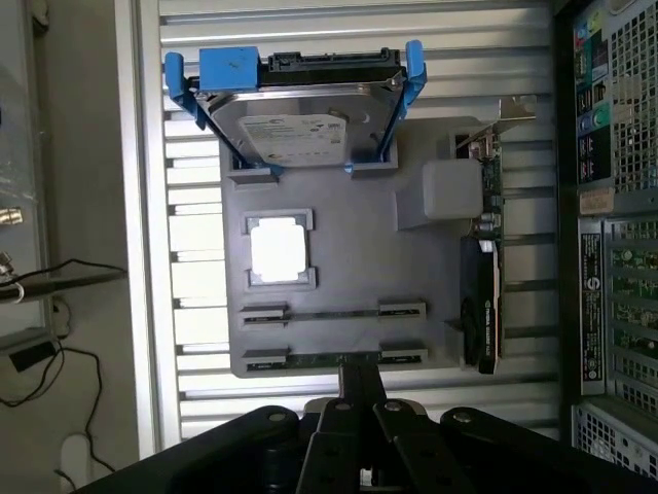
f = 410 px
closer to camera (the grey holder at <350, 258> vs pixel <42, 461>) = grey holder at <350, 258>
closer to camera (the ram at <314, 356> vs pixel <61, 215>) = ram at <314, 356>
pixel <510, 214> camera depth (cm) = 34.1
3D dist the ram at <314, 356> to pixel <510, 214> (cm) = 20.4
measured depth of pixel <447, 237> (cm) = 33.3
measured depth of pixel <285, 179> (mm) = 334
